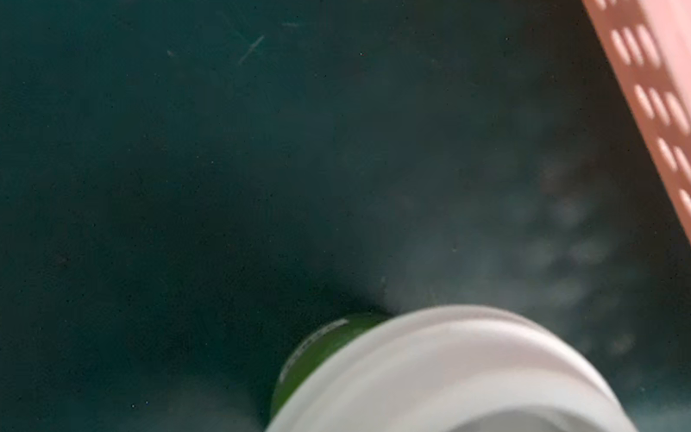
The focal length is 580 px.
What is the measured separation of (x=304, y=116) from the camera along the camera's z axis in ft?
0.486

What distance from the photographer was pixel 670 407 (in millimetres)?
176

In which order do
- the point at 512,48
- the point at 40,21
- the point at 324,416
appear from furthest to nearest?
the point at 512,48
the point at 40,21
the point at 324,416

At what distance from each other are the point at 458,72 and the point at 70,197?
0.098 metres

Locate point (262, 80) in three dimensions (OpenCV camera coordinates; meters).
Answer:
(-0.019, -0.031, 0.146)

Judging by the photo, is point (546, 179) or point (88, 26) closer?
point (88, 26)

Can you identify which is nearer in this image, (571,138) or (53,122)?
(53,122)

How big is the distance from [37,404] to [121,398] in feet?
0.053

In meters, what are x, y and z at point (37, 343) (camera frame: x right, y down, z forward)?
(-0.065, 0.026, 0.139)

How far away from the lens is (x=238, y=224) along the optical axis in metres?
0.146

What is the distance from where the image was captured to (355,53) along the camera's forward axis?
0.150 metres

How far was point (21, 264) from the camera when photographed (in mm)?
138

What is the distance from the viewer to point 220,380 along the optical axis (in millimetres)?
147

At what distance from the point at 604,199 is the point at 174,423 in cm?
13.0

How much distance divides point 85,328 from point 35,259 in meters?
0.017

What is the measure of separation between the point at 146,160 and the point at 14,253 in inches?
1.26

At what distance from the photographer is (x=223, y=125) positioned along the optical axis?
5.69 inches

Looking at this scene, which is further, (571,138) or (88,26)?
(571,138)

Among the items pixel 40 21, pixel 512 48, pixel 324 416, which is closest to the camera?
pixel 324 416

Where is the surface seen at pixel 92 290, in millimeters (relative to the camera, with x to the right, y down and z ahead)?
(-55, 15, 141)

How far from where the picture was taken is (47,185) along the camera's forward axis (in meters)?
0.138

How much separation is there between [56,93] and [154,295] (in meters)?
0.047

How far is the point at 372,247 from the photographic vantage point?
15.3 centimetres
